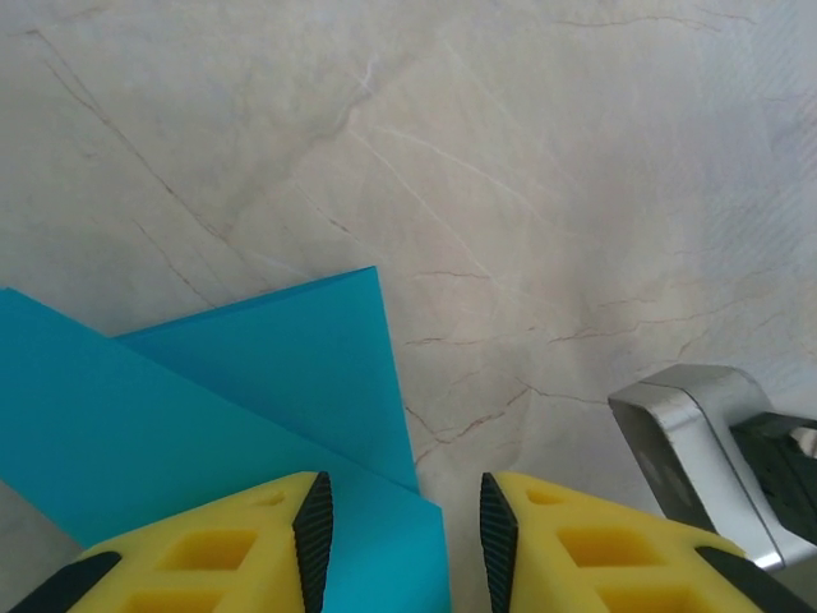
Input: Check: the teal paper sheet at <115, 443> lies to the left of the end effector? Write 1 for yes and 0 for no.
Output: 1
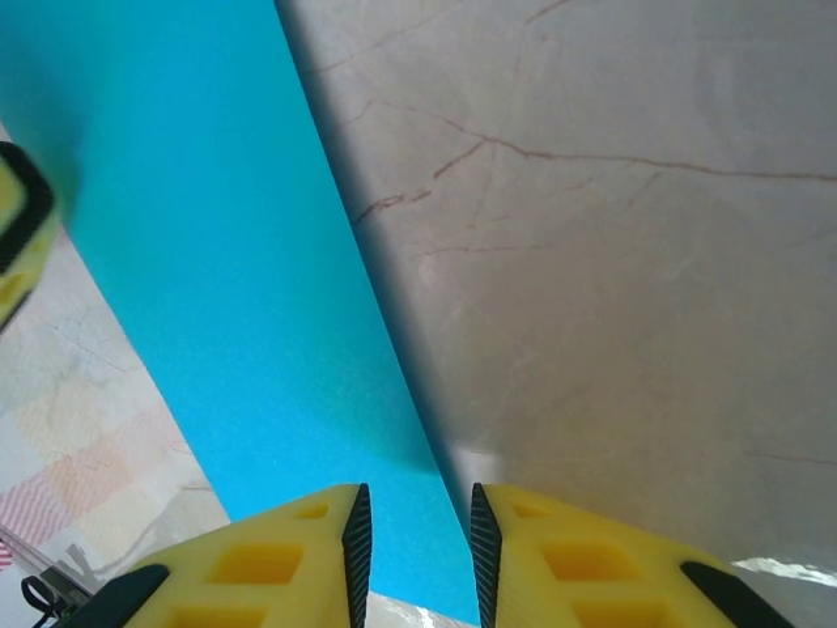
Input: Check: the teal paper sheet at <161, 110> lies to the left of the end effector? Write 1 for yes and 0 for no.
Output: 1
